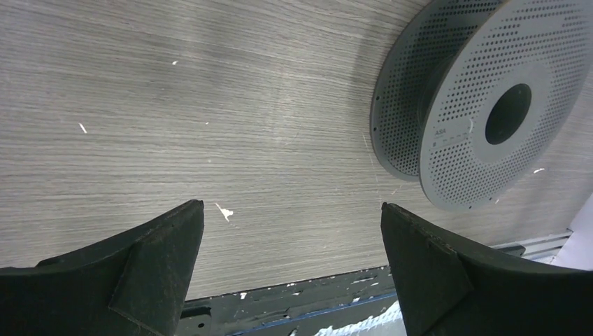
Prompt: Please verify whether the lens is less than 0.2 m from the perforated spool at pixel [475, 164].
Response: no

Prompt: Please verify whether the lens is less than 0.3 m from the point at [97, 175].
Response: yes

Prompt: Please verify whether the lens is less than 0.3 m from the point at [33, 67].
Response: yes

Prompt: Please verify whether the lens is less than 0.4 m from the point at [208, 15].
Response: yes

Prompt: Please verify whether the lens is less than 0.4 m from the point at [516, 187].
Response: no

